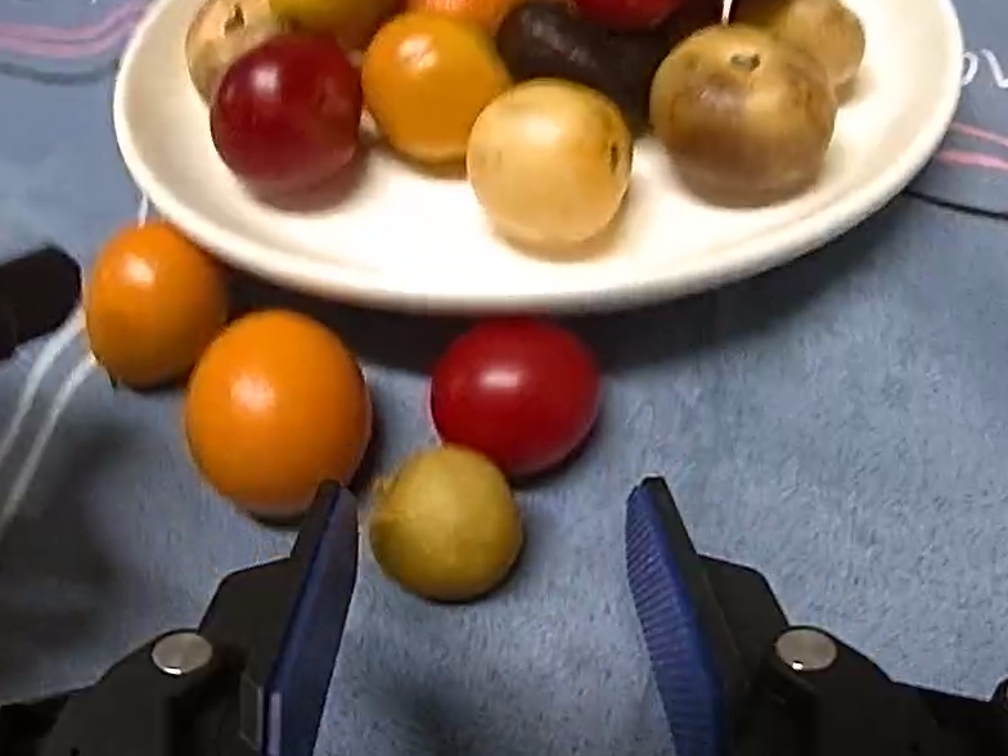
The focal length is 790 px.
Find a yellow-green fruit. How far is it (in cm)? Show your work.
Position in the image: (444, 516)
Edges: (397, 471), (498, 583)
Size in the image = √((498 − 397)² + (583 − 471)²) = 151 px
Physical size ≈ 2.6 cm
Distance from the camera = focal length × physical size / size in the image = 790 × 2.6 / 151 = 13.6 cm
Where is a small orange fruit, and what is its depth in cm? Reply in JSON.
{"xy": [273, 399], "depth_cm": 14.0}
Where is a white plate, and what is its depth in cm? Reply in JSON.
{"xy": [401, 243], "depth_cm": 19.3}
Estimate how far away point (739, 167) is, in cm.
17.3
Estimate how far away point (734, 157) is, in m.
0.17
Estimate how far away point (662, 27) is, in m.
0.20
